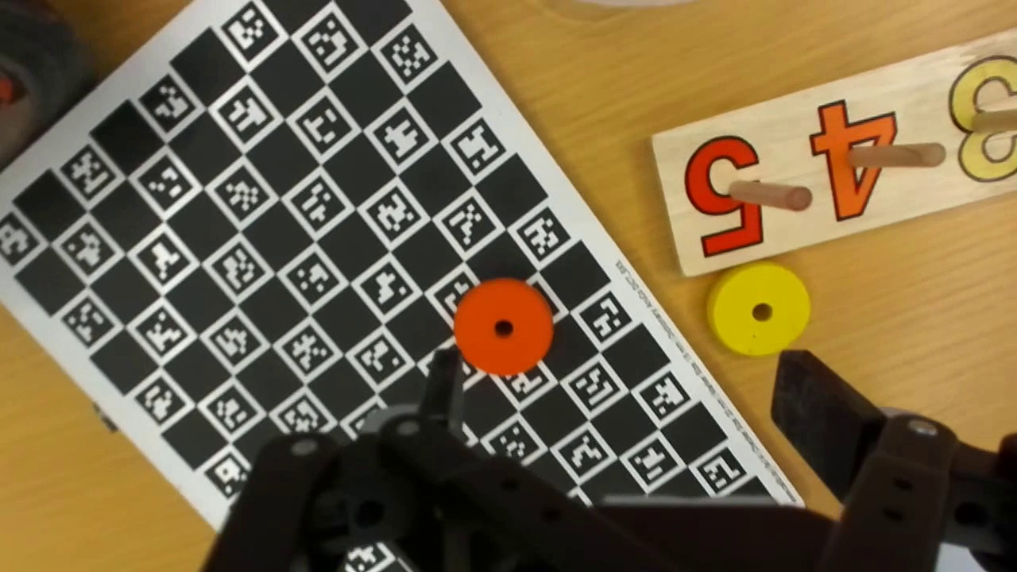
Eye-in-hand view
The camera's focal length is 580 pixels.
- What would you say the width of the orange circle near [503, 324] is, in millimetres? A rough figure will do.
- 36 millimeters
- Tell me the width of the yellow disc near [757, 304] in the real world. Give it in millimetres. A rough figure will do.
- 36 millimeters
